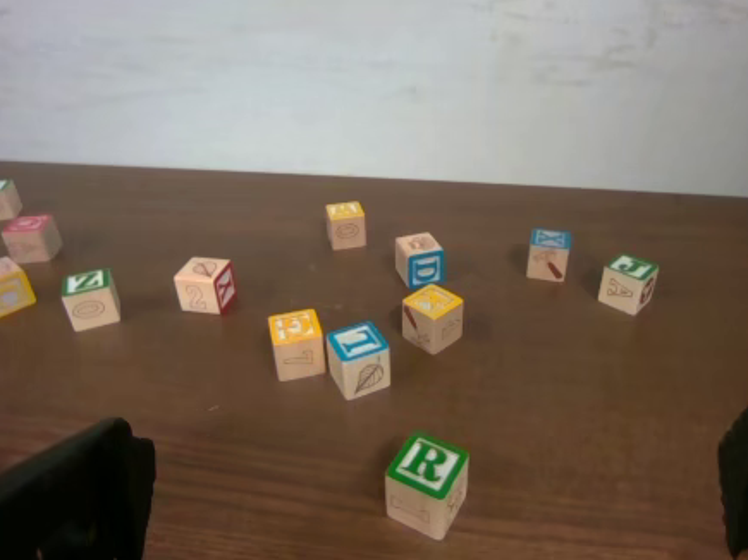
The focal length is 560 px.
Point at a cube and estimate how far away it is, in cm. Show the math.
Location: (296, 327)
Opposite edges: (292, 311), (304, 377)
Apparent span = √((304 - 292)² + (377 - 311)²) = 67 px
Real span ≈ 4.2 cm
Depth = focal length × real span / apparent span = 560 × 4.2 / 67 = 35.1 cm
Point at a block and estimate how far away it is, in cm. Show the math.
Location: (429, 468)
Opposite edges: (407, 524), (445, 443)
Apparent span = √((445 - 407)² + (524 - 443)²) = 89 px
Real span ≈ 4.1 cm
Depth = focal length × real span / apparent span = 560 × 4.1 / 89 = 25.8 cm
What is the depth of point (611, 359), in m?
0.37
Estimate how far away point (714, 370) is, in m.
0.36
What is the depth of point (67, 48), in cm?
60.4
